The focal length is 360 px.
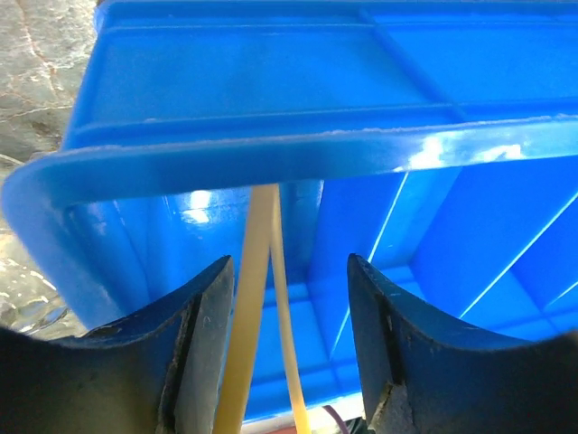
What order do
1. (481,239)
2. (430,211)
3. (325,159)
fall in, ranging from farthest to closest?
(430,211) → (481,239) → (325,159)

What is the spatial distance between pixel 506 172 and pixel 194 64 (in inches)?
6.20

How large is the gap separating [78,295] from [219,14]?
0.291ft

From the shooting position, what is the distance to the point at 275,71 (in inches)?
3.42

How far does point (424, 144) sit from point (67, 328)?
10.50 inches

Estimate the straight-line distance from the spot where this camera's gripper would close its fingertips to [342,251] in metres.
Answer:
0.035

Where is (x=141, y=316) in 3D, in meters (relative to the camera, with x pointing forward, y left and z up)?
(0.084, 0.036, -0.023)

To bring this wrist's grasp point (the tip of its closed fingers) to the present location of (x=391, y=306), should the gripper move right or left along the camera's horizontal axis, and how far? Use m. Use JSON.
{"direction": "right", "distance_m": 0.026}

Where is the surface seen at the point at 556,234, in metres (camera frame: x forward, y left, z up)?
(0.242, -0.182, -0.011)

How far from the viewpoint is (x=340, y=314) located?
189 millimetres

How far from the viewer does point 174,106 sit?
0.242 feet

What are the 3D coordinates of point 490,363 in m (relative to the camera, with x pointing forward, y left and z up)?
(0.046, -0.026, -0.019)

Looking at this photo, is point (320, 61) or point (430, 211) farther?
point (430, 211)

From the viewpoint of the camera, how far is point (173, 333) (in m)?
0.075

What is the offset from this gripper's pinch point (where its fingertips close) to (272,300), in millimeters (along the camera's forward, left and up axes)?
(99, 14, -39)

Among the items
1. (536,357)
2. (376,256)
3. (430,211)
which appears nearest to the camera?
(536,357)

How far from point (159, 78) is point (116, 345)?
59 millimetres

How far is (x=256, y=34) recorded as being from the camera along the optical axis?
0.329ft

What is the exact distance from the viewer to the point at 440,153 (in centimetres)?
7.1

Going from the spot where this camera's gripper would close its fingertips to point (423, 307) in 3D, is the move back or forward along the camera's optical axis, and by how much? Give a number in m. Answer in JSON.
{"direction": "back", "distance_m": 0.060}

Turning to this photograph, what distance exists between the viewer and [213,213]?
0.183m

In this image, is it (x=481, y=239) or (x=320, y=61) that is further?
(x=481, y=239)

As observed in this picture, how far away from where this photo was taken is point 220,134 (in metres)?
0.067

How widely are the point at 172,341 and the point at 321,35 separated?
3.60 inches

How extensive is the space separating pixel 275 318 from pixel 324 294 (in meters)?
0.045

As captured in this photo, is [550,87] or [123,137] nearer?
[123,137]

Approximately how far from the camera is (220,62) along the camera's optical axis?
0.088 m
